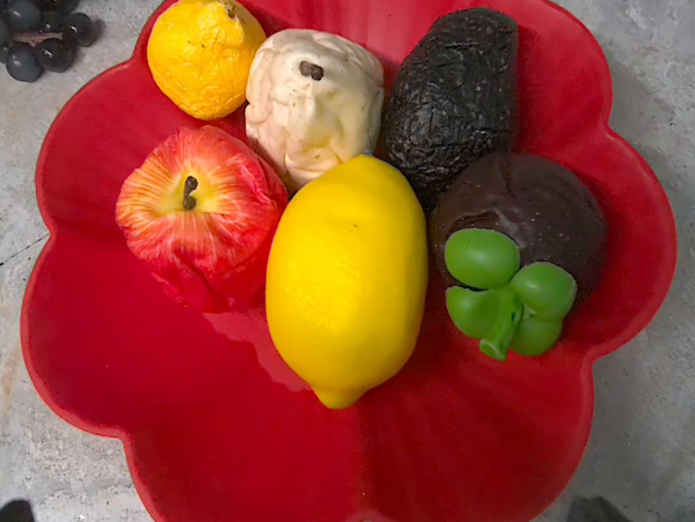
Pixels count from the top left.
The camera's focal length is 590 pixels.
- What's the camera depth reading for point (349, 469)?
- It's about 8.6 inches away.
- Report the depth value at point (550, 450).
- That's 7.9 inches.
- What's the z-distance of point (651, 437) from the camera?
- Close to 9.8 inches.
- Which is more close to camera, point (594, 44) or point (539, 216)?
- Point (539, 216) is closer to the camera.
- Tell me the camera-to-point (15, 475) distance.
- It's 10.1 inches away.
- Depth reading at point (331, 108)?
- Roughly 8.9 inches from the viewpoint.
